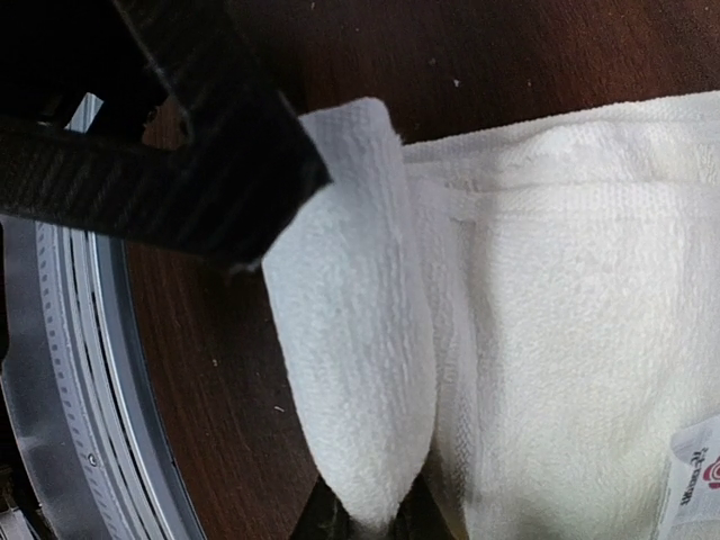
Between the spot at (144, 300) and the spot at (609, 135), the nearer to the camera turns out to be the spot at (609, 135).
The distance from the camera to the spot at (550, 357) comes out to 0.084m.
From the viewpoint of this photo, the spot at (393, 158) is 0.063m away.
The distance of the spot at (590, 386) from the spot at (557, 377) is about 0.009m.
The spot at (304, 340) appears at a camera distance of 0.068m.
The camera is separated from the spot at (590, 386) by 0.079m.
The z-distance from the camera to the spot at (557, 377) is 0.083m.
